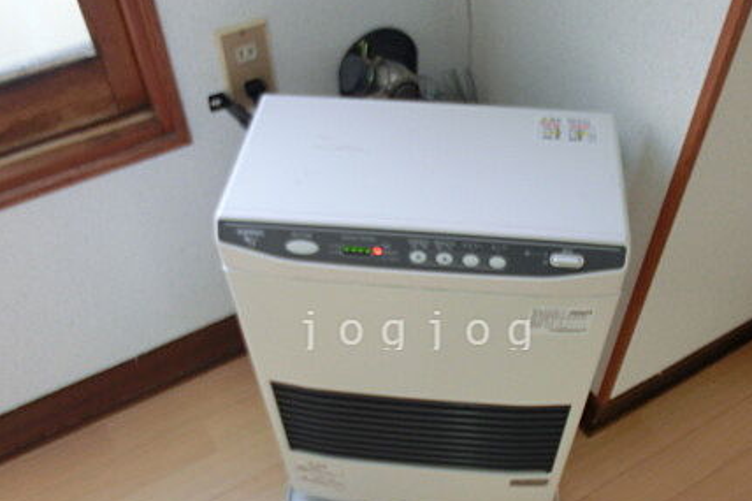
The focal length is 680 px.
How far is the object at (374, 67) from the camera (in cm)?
106.7
